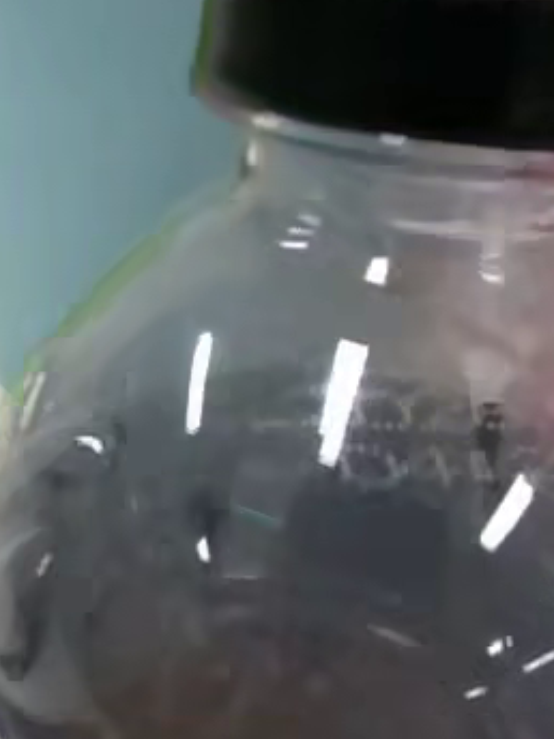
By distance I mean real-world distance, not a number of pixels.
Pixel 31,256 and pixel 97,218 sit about 0.03 metres from each other.
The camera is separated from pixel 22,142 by 0.26 metres.
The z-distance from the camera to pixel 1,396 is 0.32 metres.
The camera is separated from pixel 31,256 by 0.28 metres.
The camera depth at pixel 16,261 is 0.28 metres.
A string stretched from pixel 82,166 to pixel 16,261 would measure 0.05 metres.
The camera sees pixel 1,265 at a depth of 0.29 metres.
